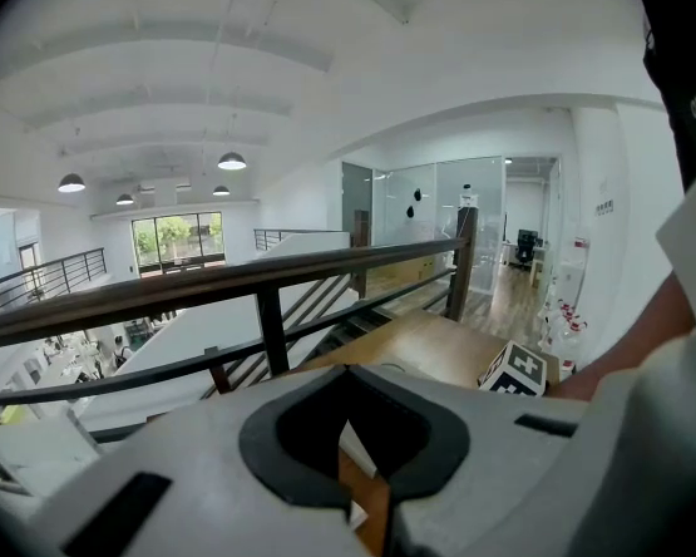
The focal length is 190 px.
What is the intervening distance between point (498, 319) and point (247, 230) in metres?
7.65

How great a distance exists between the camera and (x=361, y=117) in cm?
207.3

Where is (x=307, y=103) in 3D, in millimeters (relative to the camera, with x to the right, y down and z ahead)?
(-779, -3460, 2878)

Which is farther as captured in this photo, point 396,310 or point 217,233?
point 217,233

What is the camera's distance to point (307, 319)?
2395 mm

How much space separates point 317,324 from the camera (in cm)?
60.8

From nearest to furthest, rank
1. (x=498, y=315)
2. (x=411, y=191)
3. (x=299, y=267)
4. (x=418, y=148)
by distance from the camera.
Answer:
(x=299, y=267)
(x=498, y=315)
(x=418, y=148)
(x=411, y=191)

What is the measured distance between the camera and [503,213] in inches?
106.71

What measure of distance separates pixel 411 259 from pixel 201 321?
2.01 m

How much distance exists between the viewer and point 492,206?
2827 millimetres

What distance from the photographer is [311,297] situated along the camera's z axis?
2398 mm

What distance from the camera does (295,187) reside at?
13.616 feet

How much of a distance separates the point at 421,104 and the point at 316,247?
6.677 feet

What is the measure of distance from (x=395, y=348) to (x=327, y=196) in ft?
11.40

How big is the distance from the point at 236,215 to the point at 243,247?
1252mm

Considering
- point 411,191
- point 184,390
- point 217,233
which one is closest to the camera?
point 184,390

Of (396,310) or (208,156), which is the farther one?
(208,156)

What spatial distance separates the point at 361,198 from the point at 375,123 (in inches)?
86.31

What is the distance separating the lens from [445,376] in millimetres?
443

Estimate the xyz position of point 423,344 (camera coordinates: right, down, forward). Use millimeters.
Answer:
(250, 219, 591)

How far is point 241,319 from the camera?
1.87m

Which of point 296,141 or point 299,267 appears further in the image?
point 296,141

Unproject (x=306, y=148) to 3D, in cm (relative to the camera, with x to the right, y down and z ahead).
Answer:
(-79.7, -252.4, 319.2)
